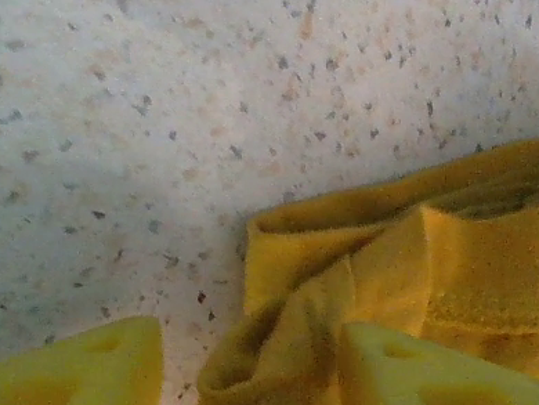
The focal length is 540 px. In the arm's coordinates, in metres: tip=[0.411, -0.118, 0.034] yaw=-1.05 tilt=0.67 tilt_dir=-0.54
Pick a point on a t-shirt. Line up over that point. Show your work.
T-shirt: at (277, 389)
Going straight down, the gripper lands at: (249, 348)
Gap right in the picture ≈ 0.001 m
Gap up in the picture ≈ -0.004 m
Picture right, in the arm's axes = (cos(yaw), sin(yaw)) = (cos(-1.05), sin(-1.05)) = (0.498, -0.867)
Picture up, in the arm's axes = (-sin(yaw), cos(yaw)) = (0.867, 0.498)
Move = gap right × picture right + gap up × picture up = 0.001 × (0.498, -0.867) + (-0.004) × (0.867, 0.498) = (-0.003, -0.003) m
New position = tip + move = (0.411, -0.118) + (-0.003, -0.003) = (0.408, -0.121) m
Length of the move = √((-0.003)² + (-0.003)²) = 0.004 m
Lined up before moving (within 0.02 m)? 0.004 < 0.02, so yes
